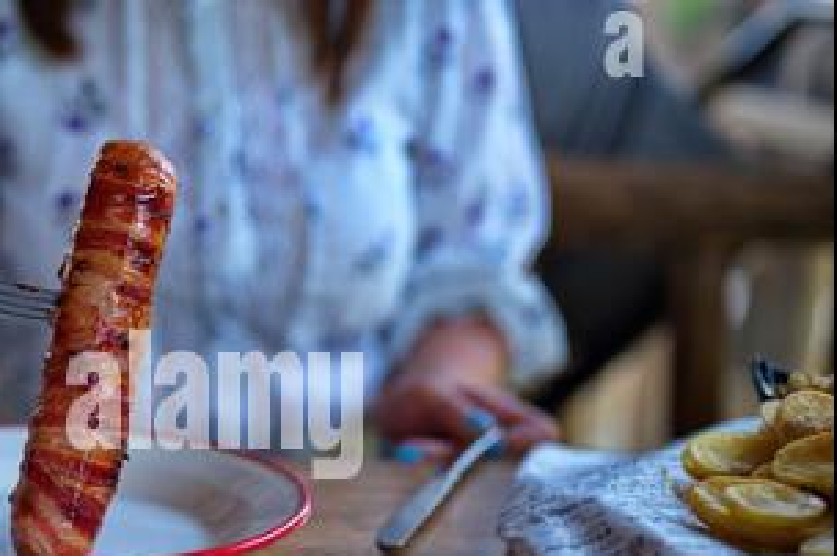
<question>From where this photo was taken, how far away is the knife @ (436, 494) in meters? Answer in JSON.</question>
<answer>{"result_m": 1.124}</answer>
